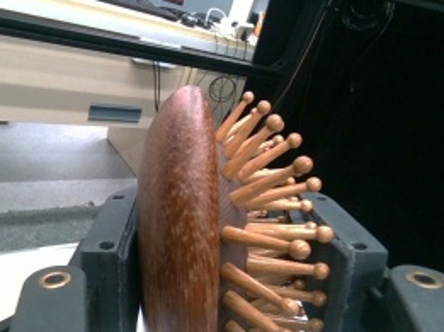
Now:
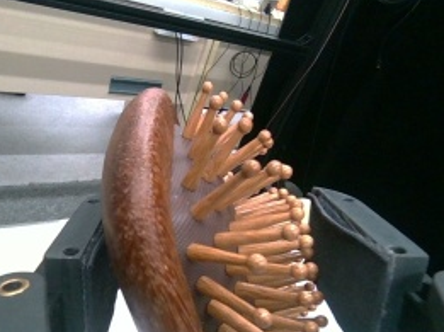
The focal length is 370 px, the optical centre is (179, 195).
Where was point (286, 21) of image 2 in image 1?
[259, 47]
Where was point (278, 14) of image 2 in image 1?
[253, 41]
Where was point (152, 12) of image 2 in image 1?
[129, 42]
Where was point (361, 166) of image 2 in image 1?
[340, 186]
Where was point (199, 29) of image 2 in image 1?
[177, 57]
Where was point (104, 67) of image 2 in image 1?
[84, 94]
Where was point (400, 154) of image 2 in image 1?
[377, 174]
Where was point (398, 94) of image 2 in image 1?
[372, 116]
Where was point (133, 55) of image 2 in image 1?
[112, 82]
